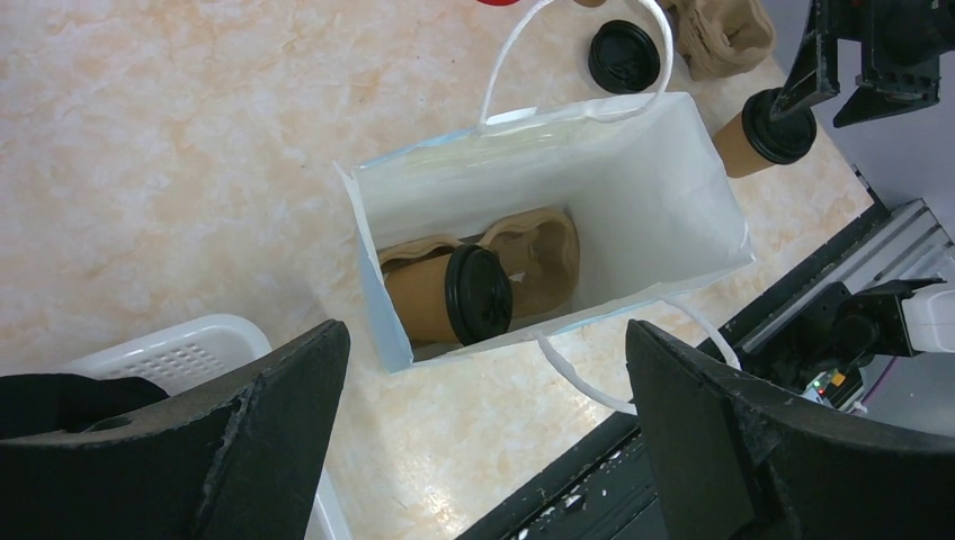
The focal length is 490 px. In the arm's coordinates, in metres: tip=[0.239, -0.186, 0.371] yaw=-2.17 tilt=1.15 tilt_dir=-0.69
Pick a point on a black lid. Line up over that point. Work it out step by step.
Black lid: pixel (479, 293)
Going straight down, the gripper lands at: (409, 382)
Error right in the picture ≈ 0.045 m
Error up in the picture ≈ 0.068 m
Picture right, in the arm's axes = (cos(yaw), sin(yaw)) = (cos(-2.17), sin(-2.17)) = (-0.564, -0.826)
Picture up, in the arm's axes = (-sin(yaw), cos(yaw)) = (0.826, -0.564)
Move = error right * picture right + error up * picture up = 0.045 * (-0.564, -0.826) + 0.068 * (0.826, -0.564) = (0.031, -0.076) m
New position = tip + move = (0.239, -0.186) + (0.031, -0.076) = (0.270, -0.262) m
Distance to move = sqrt(0.031^2 + (-0.076)^2) = 0.082 m
Lined up before moving (within 0.02 m)? 0.082 >= 0.02, so no
